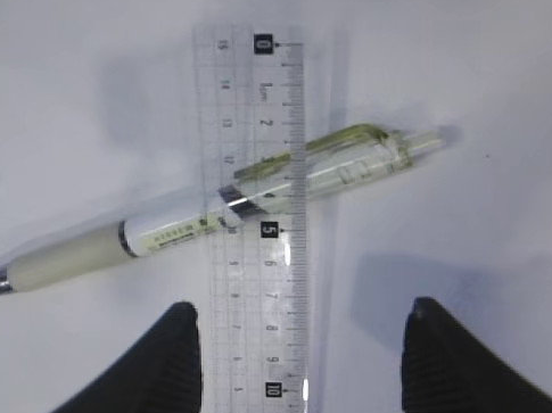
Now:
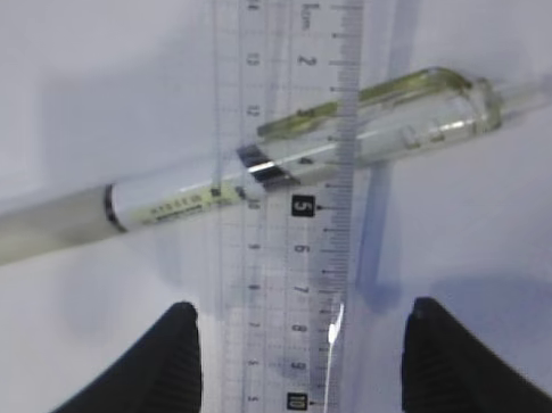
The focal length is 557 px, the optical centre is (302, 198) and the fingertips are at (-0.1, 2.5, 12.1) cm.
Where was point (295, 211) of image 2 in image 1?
[264, 234]
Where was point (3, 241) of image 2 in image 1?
[41, 268]
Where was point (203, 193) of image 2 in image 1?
[194, 224]
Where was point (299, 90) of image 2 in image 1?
[262, 144]
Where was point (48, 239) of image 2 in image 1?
[76, 266]
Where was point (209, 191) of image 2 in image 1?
[199, 222]
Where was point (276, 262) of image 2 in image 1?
[251, 274]
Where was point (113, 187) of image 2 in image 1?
[125, 222]
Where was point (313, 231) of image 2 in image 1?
[278, 249]
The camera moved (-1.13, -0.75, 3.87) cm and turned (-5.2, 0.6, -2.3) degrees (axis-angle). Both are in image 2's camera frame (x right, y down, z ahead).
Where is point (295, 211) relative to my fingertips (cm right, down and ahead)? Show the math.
In image 1: (264, 234)
Lens distortion: small
Corrected for the turn = (264, 234) rotated by (5.2, -0.6, 2.3) degrees = (258, 182)
Parallax in x = 258 - 295 = -37 px
Pixels from centre = 258 - 302 = -44 px
Depth = (focal length * move right - pixels from centre * move ahead) / parallax = (557 * (-1.13) - (-44) * 3.87) / (-37) = (-629.41 - (-170.28)) / (-37) = -459.13 / (-37) = 12.4 cm
Right of the camera = (x - centre x) * depth / focal length = (295 - 302) * 12.4 / 557 = -0.2 cm
Down from the camera = (y - centre y) * depth / focal length = (211 - 198) * 12.4 / 557 = 0.3 cm
Offset = (right, down, depth) - fingertips = (-0.2, 0.3, 12.4) - (-0.1, 2.5, 12.1) = (-0.1, -2.2, 0.3) cm
Between the fingers? no
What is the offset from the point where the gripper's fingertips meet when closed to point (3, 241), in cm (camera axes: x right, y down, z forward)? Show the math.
In image 1: (41, 268)
Lens distortion: small
Corrected for the turn = (41, 268) rotated by (5.2, -0.6, 2.3) degrees = (34, 207)
Parallax in y = 207 - 241 = -34 px
Pixels from centre = 207 - 198 = 9 px
Depth = (focal length * move down - pixels from centre * move ahead) / parallax = (557 * (-0.75) - 9 * 3.87) / (-34) = (-417.75 - 34.83) / (-34) = -452.58 / (-34) = 13.3 cm
Right of the camera = (x - centre x) * depth / focal length = (3 - 302) * 13.3 / 557 = -7.1 cm
Down from the camera = (y - centre y) * depth / focal length = (241 - 198) * 13.3 / 557 = 1.0 cm
Offset = (right, down, depth) - fingertips = (-7.1, 1.0, 13.3) - (-0.1, 2.5, 12.1) = (-7.0, -1.5, 1.2) cm
Between the fingers? no
